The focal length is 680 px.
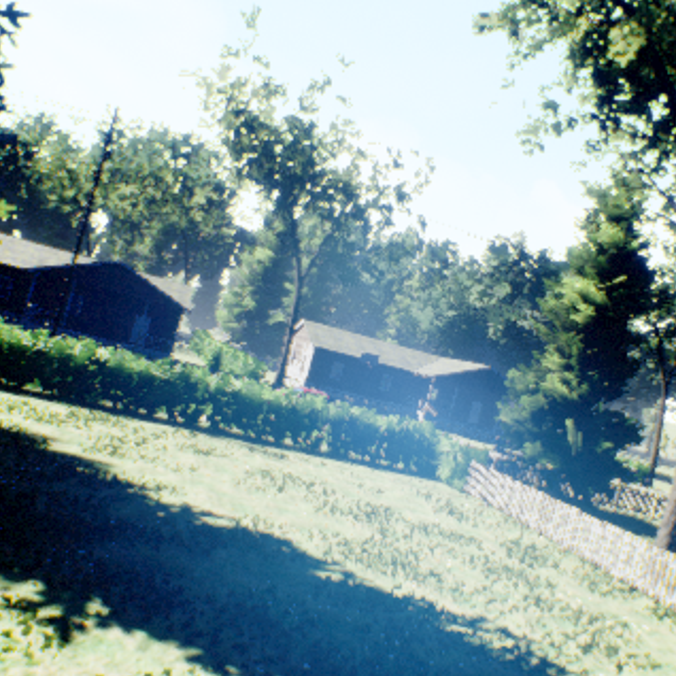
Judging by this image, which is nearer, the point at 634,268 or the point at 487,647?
the point at 487,647

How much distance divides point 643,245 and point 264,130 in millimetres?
26177

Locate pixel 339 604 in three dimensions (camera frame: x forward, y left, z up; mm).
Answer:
(11555, -59, -4515)

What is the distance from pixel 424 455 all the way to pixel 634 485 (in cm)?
2999

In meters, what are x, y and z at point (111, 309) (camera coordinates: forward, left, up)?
(54.75, 17.44, 2.23)

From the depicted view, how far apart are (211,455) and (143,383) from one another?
596cm

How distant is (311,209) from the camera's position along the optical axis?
182 feet

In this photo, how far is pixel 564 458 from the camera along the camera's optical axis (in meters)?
30.5

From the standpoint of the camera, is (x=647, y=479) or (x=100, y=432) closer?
(x=100, y=432)

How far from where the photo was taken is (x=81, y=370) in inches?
1029

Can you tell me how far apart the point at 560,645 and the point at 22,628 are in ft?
28.6

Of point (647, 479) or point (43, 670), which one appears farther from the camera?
point (647, 479)

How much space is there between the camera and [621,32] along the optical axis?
1561cm

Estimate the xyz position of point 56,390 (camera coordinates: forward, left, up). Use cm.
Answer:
(2716, 1071, -201)

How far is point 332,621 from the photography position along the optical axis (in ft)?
35.3

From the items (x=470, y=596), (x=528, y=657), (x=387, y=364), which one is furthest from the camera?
(x=387, y=364)

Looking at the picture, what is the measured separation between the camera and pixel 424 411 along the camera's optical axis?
199 ft

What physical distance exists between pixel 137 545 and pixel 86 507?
2048 millimetres

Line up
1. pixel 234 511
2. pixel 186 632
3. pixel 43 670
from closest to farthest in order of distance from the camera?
pixel 43 670 < pixel 186 632 < pixel 234 511

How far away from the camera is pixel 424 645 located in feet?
35.0

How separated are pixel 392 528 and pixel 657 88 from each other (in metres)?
13.5

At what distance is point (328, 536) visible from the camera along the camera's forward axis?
15.5 metres

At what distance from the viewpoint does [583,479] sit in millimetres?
29548
